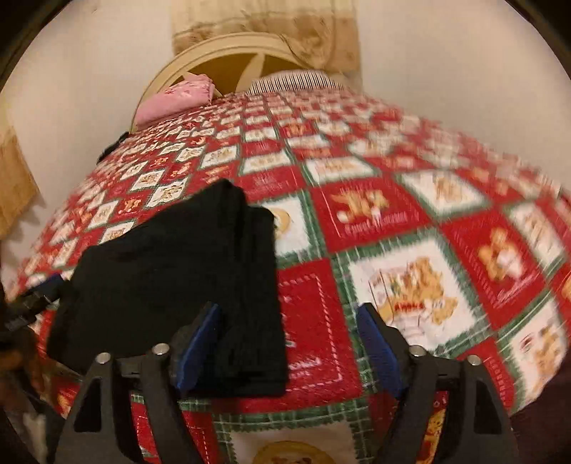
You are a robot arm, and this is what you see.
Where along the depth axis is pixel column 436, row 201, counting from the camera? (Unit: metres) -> 0.166 metres
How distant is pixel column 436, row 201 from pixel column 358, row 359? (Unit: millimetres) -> 156 millimetres
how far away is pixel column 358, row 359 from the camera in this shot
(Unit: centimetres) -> 10.5 centimetres
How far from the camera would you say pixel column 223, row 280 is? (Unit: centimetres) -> 13.8 centimetres
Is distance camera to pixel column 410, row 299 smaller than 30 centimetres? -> yep
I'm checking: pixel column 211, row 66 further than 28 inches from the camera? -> yep
